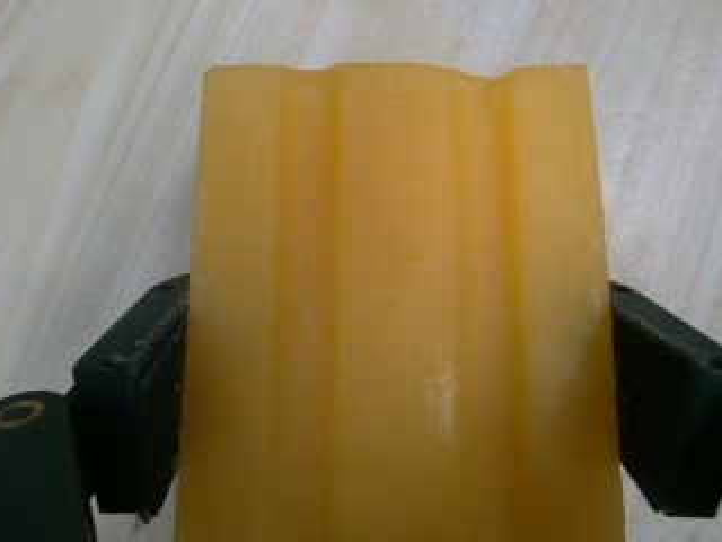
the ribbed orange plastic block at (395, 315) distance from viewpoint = 7.1 cm
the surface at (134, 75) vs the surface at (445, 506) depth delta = 5.6 cm
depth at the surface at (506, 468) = 6.9 cm
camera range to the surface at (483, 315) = 7.2 cm
